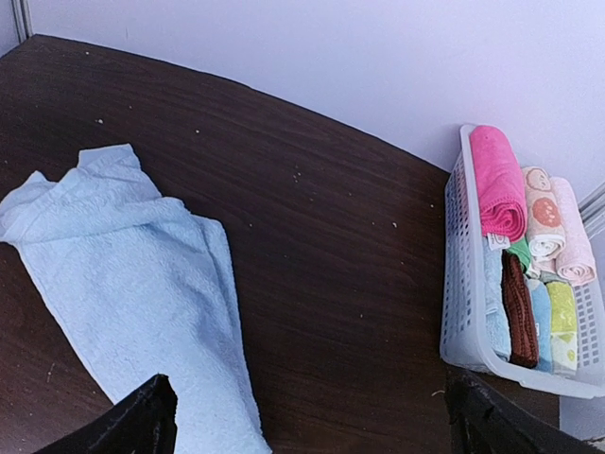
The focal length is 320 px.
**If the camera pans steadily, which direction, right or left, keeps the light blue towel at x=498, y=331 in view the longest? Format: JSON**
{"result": "right"}

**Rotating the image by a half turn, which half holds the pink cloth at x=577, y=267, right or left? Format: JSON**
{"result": "left"}

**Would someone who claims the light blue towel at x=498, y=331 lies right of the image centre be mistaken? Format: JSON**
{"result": "no"}

